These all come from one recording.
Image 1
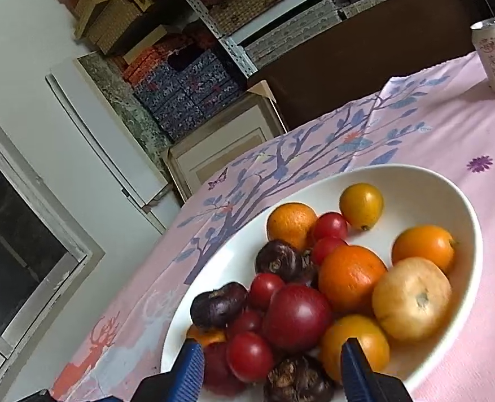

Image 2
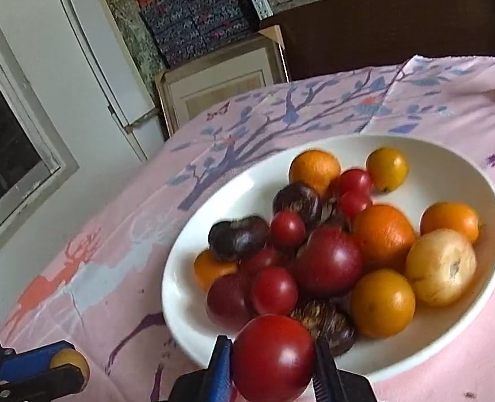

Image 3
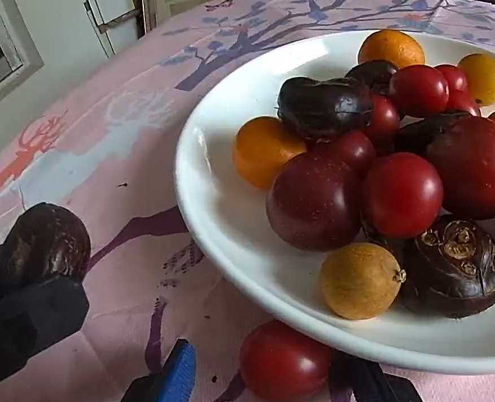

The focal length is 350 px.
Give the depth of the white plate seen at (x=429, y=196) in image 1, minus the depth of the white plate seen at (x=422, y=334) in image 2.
0.076 m
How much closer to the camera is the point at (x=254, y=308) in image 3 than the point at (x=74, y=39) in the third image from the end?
1.427 m
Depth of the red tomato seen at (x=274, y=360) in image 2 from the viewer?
0.102 m
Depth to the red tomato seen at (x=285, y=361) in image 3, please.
0.101 m
